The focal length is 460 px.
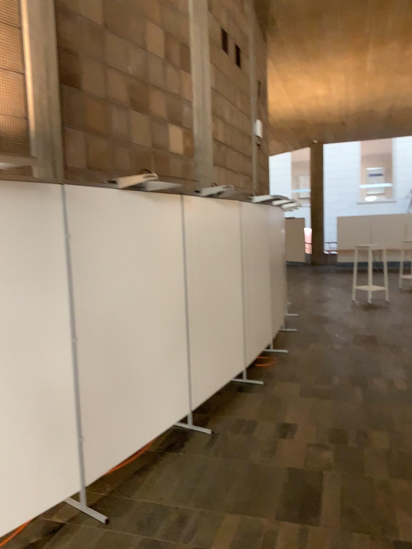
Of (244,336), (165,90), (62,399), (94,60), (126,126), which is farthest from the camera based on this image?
(244,336)

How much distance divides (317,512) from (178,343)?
158cm

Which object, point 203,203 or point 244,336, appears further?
point 244,336

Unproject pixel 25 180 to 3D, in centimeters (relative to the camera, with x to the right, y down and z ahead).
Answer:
(-92, -45, 233)

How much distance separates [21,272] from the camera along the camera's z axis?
7.76ft

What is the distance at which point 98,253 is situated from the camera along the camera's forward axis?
283 centimetres

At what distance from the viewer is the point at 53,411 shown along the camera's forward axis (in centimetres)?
255

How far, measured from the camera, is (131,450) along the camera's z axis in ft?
10.3

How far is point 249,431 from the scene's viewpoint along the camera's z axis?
3.68 m

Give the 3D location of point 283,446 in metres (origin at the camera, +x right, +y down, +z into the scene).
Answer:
(0.58, 1.33, 3.40)

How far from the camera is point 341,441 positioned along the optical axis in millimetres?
3420

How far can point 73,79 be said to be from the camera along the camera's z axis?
295 cm

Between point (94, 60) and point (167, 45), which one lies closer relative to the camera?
point (94, 60)

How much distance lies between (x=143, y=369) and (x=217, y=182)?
2.30 metres

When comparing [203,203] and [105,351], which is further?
[203,203]

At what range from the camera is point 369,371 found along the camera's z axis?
4828 mm

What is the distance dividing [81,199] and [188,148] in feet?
5.90

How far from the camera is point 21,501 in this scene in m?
2.41

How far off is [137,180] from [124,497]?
6.66ft

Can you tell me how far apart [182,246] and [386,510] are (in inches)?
89.1

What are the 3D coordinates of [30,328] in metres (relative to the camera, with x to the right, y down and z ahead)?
(-0.93, 0.32, 2.41)

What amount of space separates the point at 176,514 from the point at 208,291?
6.38ft

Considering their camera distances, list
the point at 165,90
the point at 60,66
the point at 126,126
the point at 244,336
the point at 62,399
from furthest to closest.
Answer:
the point at 244,336 > the point at 165,90 > the point at 126,126 > the point at 60,66 > the point at 62,399
